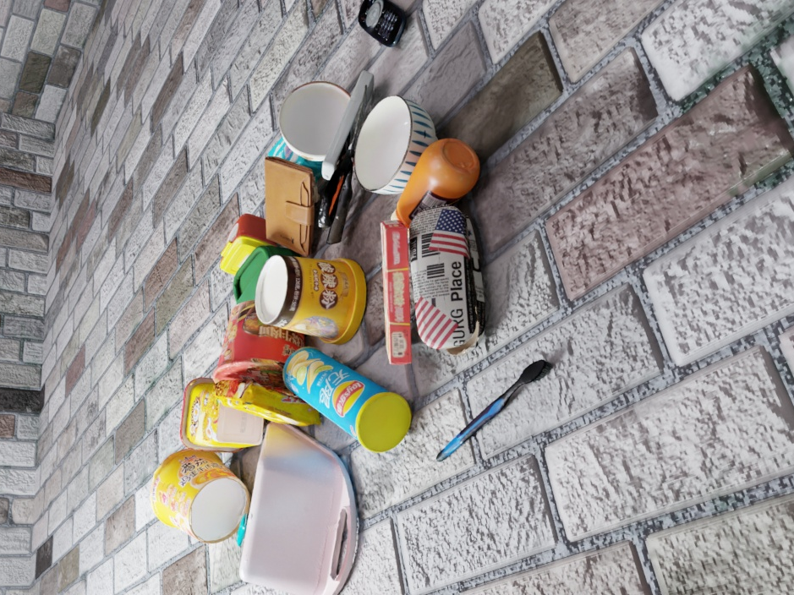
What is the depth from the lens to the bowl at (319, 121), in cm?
111.0
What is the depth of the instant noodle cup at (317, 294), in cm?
103.8
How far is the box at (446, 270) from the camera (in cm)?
81.7
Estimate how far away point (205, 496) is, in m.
1.176
